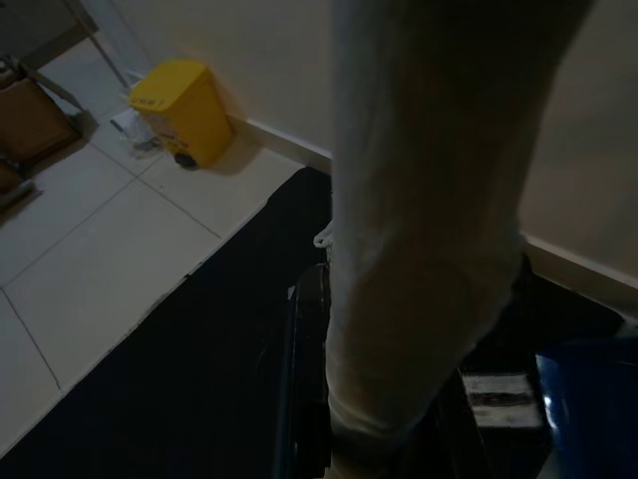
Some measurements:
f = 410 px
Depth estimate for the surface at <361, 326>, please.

6.1cm

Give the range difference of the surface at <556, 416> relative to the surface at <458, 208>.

64.2cm

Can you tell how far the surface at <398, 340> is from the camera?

6.0cm

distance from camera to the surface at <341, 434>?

6.6cm

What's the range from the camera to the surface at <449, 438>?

6.6cm

